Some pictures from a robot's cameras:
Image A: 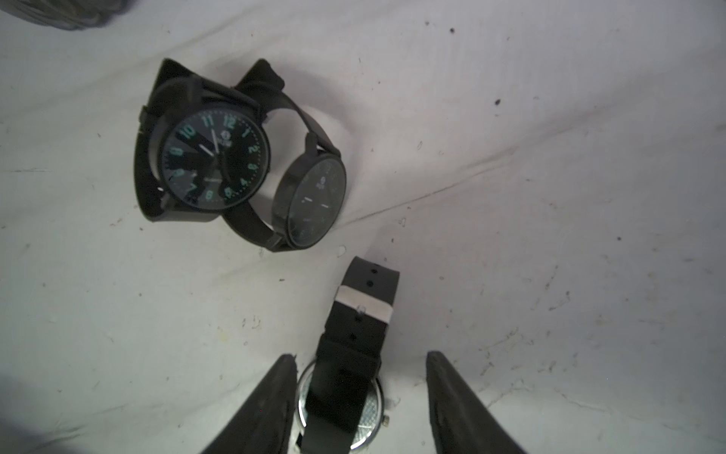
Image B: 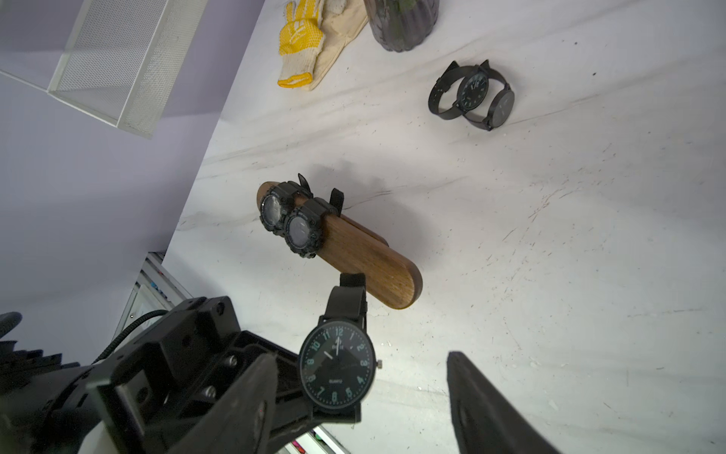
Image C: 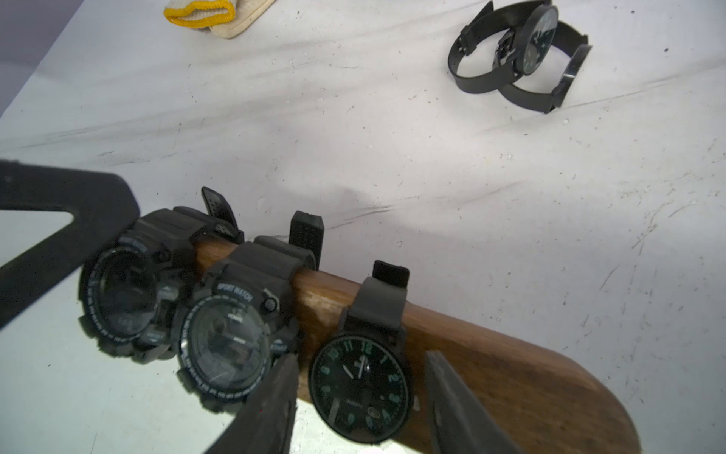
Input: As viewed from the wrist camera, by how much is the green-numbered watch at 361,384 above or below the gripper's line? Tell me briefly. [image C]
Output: 0.2 inches down in the wrist view.
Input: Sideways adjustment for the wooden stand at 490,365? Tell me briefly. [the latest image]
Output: Best guess: 1.9 inches right.
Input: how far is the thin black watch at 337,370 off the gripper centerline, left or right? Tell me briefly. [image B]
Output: Just about 0.4 inches left.
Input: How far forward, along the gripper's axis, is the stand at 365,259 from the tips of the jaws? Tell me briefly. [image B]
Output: Approximately 6.6 inches.
